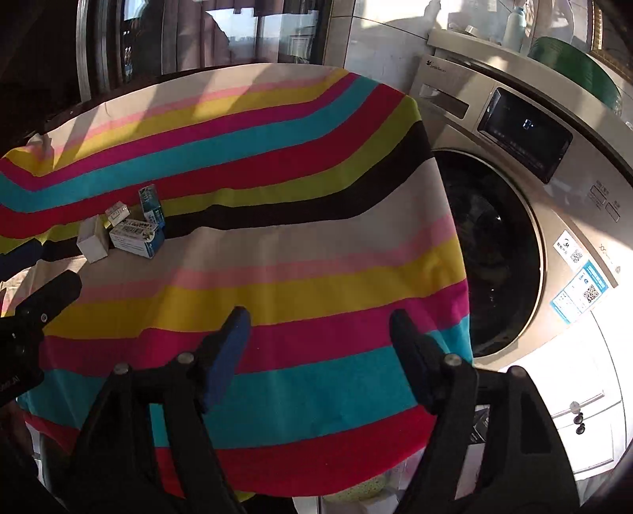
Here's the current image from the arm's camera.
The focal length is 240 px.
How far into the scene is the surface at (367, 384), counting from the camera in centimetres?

17.7

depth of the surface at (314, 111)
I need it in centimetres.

36.7

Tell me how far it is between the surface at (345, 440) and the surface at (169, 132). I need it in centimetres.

52.2

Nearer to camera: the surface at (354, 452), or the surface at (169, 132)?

surface at (354, 452)

